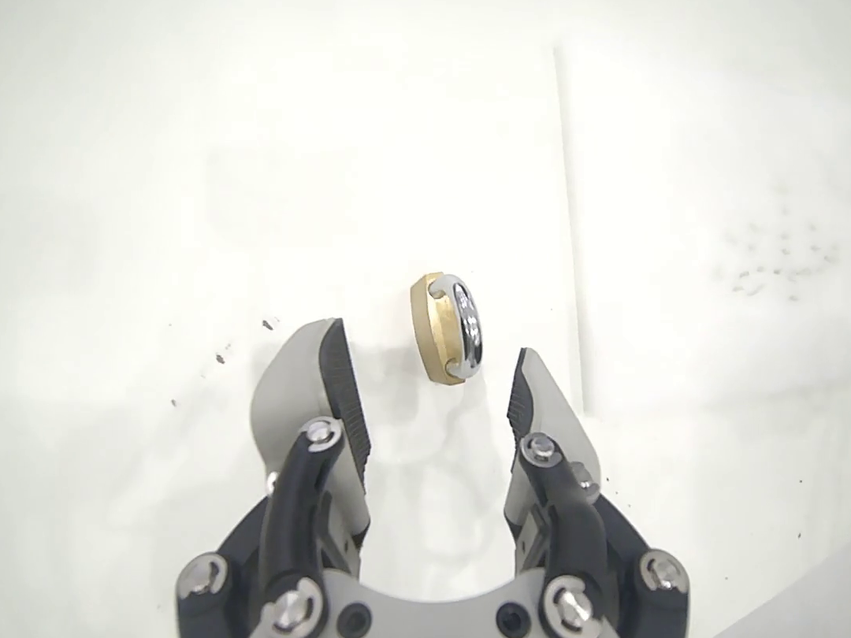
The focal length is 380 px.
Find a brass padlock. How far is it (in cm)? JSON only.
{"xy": [447, 328], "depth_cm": 14.3}
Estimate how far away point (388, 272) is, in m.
0.170
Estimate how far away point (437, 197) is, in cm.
17.4
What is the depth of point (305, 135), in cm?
15.9
